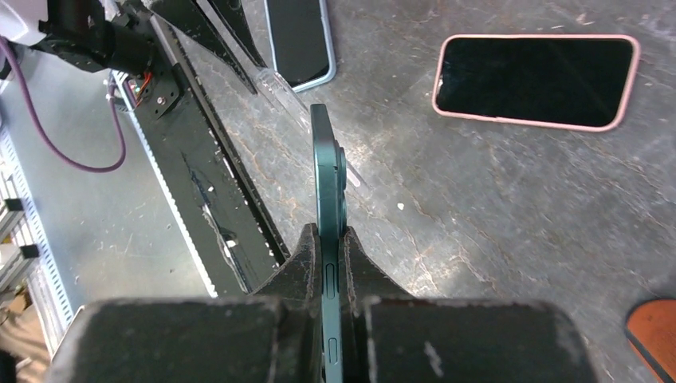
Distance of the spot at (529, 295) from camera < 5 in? no
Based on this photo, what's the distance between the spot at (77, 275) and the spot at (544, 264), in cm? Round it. 74 cm
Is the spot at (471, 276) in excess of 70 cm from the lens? no
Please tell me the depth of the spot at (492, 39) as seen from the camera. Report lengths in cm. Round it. 31 cm
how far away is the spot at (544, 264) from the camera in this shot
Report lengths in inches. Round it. 12 in
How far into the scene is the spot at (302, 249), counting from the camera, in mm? 113 mm
